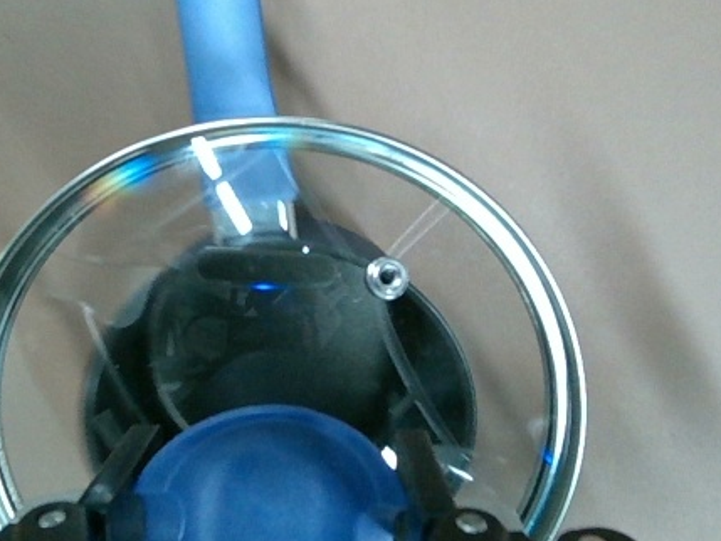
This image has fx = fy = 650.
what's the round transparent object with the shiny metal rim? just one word lid
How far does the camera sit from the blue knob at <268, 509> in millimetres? Roughly 140 mm
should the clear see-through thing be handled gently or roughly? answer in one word gently
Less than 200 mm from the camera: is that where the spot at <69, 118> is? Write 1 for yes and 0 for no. 0
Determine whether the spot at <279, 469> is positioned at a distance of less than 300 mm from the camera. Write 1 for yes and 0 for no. 1
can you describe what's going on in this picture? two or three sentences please a round glass lid with a shiny metal rim and a blue knob is held by black gripper jaws at the bottom of the view. through the glass you can see a dark round pan with a blue handle pointing toward the top of the image. everything is over a plain beige-grey surface.
